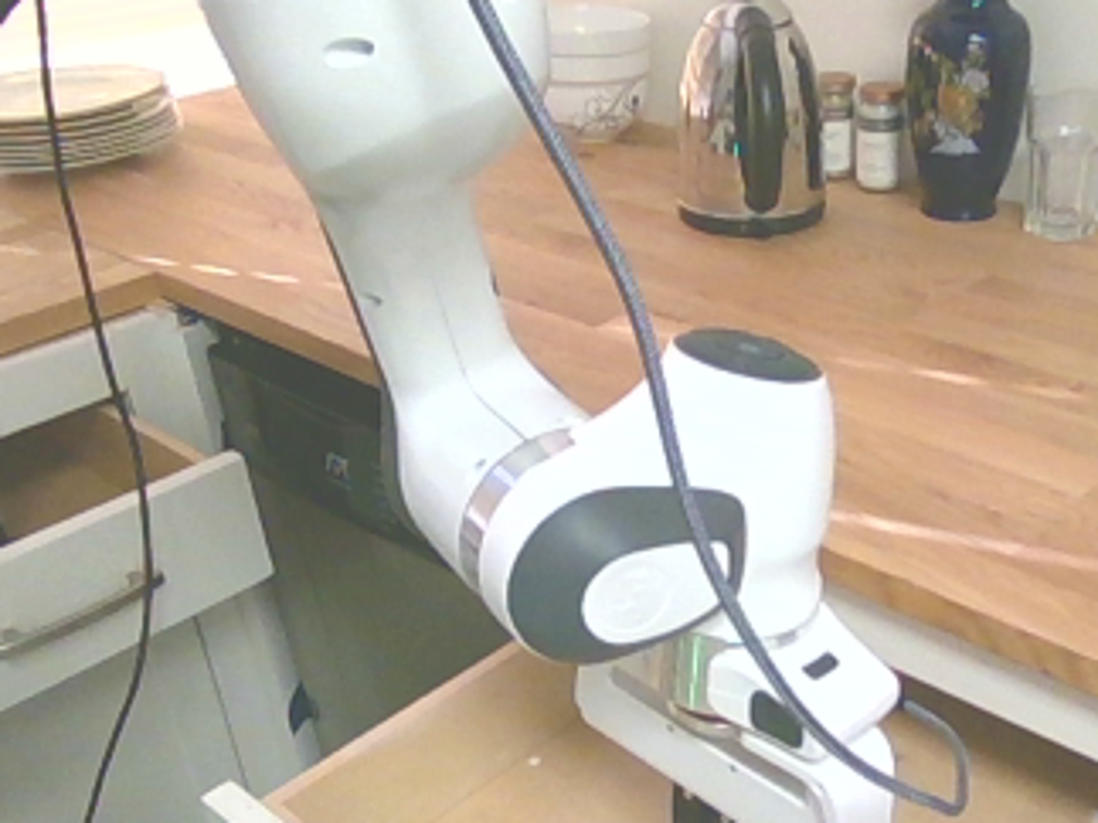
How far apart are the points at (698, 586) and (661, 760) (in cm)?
18.3
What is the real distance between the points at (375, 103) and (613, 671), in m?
0.38
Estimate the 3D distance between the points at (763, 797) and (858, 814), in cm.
5.7
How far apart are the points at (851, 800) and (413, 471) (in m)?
0.26
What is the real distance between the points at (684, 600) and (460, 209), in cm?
18.9
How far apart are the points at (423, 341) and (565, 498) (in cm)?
11.0
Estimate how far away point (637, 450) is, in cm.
55.5
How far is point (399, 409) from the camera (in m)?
0.61
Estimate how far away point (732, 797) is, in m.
0.68
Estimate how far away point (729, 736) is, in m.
0.67
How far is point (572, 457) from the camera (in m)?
0.55
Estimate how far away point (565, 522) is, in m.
0.53
